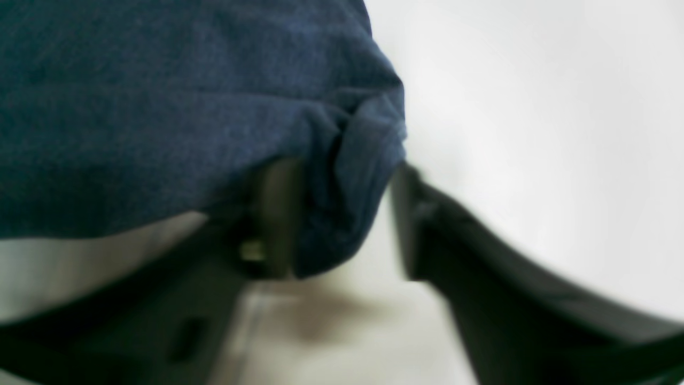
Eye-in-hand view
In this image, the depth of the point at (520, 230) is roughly 17.7 centimetres.
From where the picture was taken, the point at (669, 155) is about 18.9 centimetres away.
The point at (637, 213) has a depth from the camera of 18.5 centimetres.
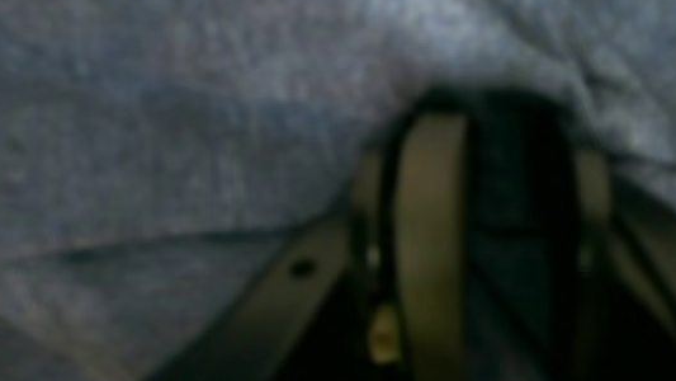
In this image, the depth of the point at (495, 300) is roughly 10.5 centimetres.
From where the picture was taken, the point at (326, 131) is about 11.4 centimetres away.
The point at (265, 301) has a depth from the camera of 8.2 centimetres.
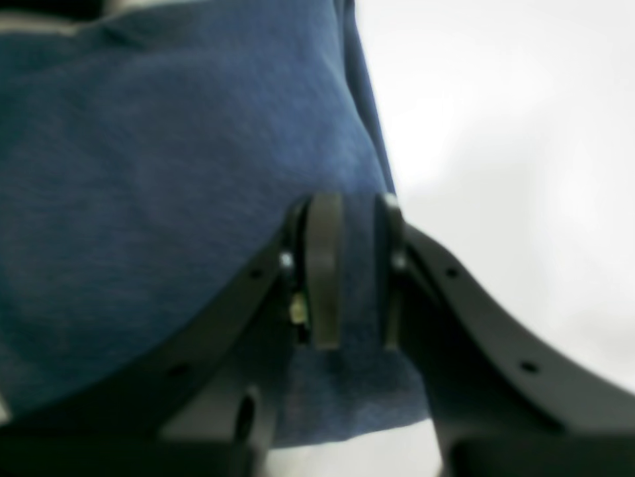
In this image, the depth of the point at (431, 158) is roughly 19.6 centimetres.
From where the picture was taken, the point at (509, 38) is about 20.5 centimetres away.
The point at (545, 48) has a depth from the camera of 19.9 centimetres.
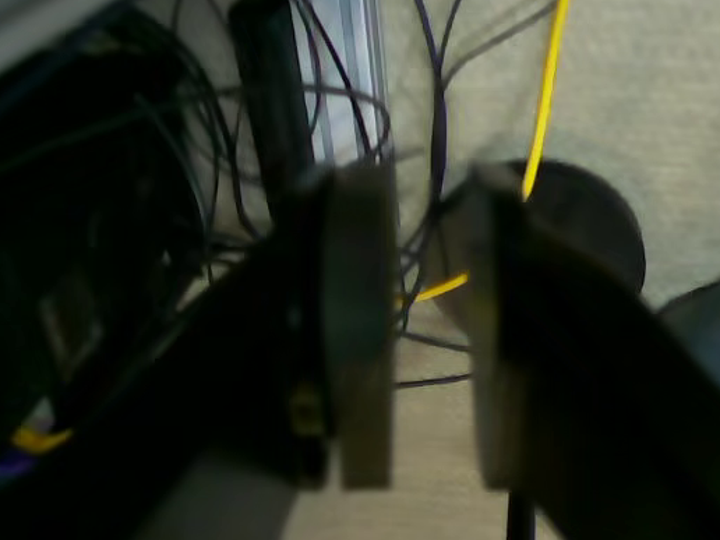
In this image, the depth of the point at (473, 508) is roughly 100.7 centimetres.
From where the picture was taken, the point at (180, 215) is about 75.3 centimetres away.
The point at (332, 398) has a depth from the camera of 9.6 centimetres.
